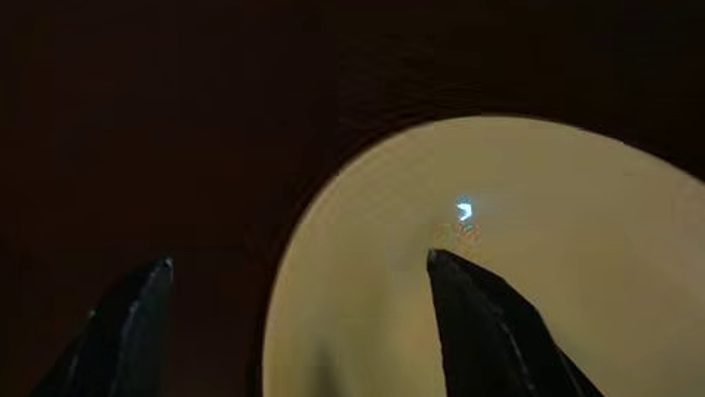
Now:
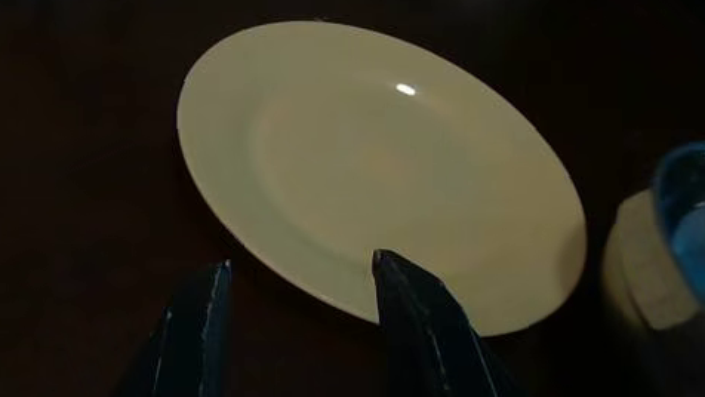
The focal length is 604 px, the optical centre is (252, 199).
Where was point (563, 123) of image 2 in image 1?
out of view
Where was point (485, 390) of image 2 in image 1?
on the gripper
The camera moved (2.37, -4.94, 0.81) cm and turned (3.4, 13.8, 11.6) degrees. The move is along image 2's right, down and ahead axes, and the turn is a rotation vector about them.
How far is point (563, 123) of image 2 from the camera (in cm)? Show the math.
Match in image 1: out of view, so can't triangulate
Depth by eye ≈ 35.9 cm
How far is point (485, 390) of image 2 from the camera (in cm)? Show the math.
Match in image 1: it moves with the camera, so can't triangulate
Depth by eye ≈ 7.2 cm
